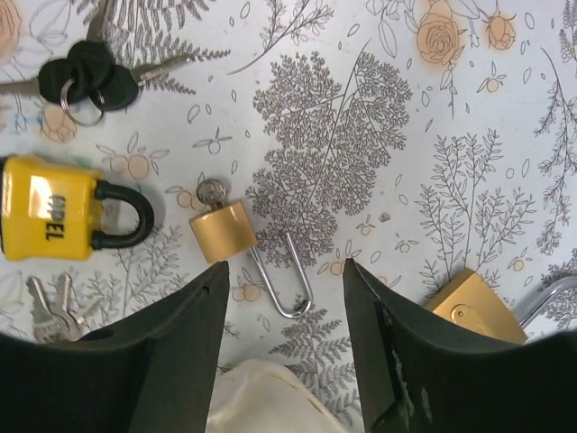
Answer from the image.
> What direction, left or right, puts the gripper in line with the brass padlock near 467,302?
Going by the photo, right.
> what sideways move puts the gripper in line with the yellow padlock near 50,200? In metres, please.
Looks like 0.107 m left.
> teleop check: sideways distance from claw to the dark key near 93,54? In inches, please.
From here, 3.7 in left.
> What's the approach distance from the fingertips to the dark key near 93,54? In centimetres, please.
The dark key near 93,54: 8.9 cm.
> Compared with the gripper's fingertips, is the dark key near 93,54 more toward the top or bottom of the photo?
The dark key near 93,54 is closer to the top edge than the gripper's fingertips.
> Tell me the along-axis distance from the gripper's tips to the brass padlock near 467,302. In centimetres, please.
1.8 cm or so.
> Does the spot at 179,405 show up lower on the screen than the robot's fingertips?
Yes.
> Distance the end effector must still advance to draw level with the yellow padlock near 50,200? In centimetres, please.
2.7 cm or so.
